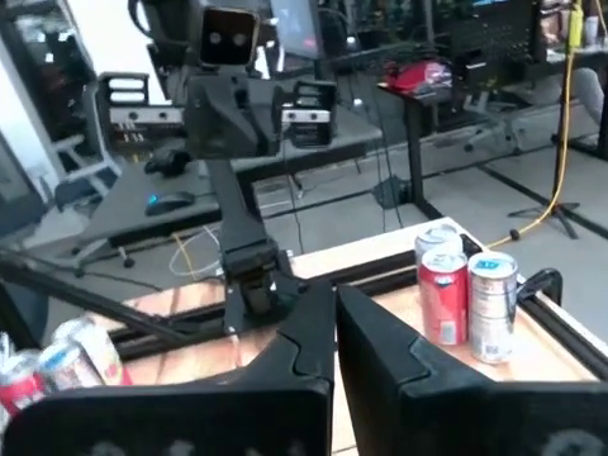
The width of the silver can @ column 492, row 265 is 5.0 cm.
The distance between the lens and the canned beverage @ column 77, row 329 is 53.3 cm.
